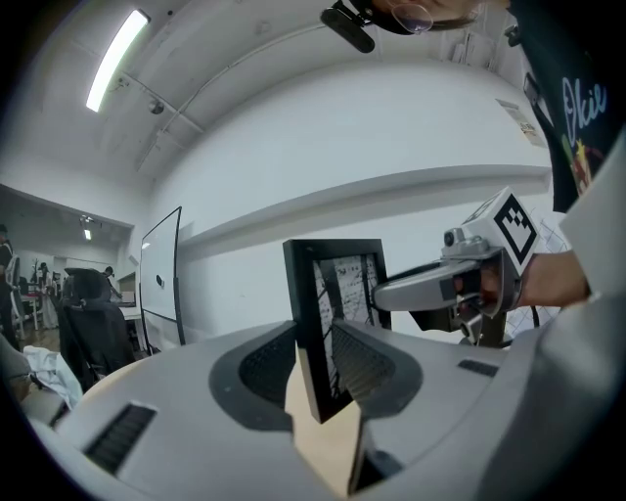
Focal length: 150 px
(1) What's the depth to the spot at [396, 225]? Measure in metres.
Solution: Around 0.687 metres.
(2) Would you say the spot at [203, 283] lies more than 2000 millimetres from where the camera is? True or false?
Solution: False.
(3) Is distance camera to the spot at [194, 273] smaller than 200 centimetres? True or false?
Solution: True.
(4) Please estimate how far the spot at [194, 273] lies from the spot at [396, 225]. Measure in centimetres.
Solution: Around 168.4 centimetres.
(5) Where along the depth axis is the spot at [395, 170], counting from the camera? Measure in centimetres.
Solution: Around 57.8 centimetres.
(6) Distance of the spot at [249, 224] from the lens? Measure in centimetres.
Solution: Around 97.5 centimetres.
